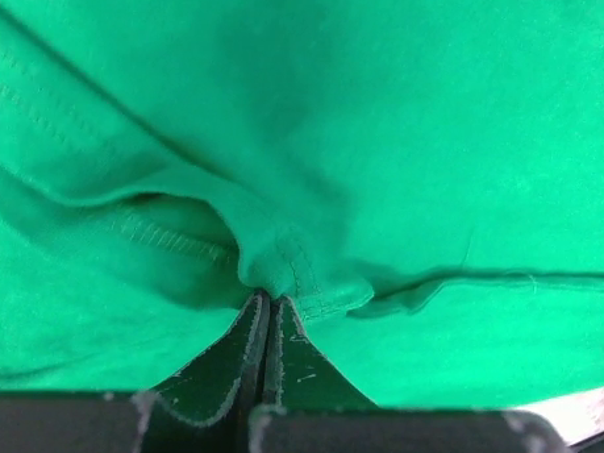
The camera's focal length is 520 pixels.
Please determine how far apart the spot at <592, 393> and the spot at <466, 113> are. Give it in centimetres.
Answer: 31.5
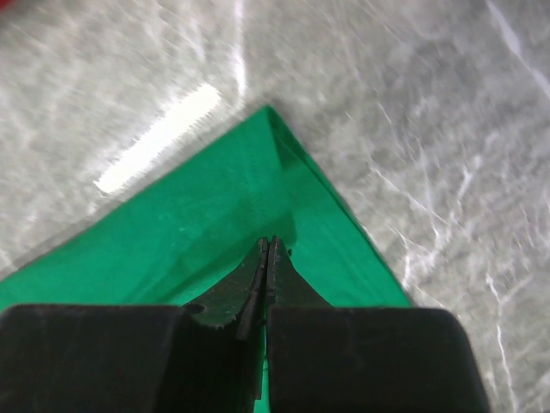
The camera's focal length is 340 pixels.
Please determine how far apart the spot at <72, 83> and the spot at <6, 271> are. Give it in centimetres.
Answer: 17.1
